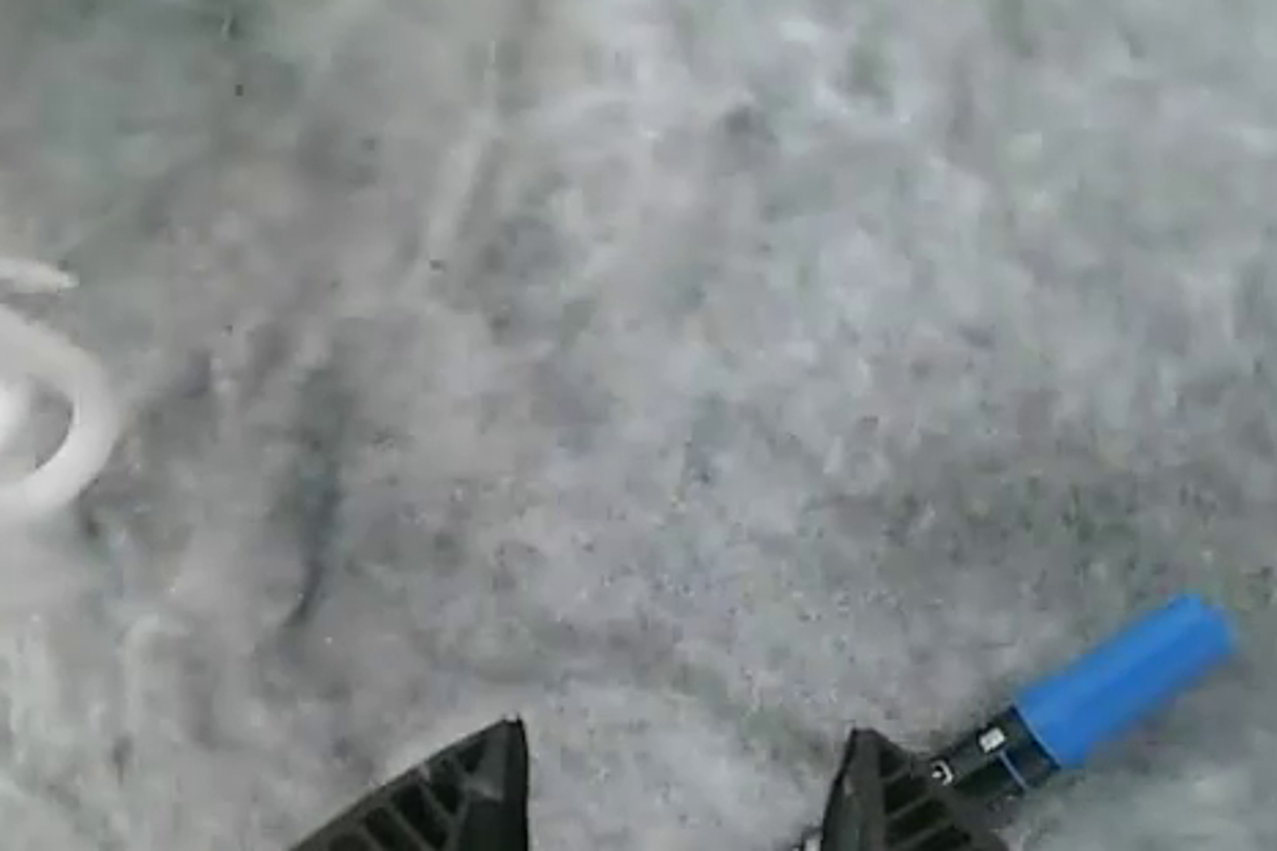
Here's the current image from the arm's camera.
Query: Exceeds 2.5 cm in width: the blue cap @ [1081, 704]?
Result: No.
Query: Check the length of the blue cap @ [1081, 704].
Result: 2.7 cm.
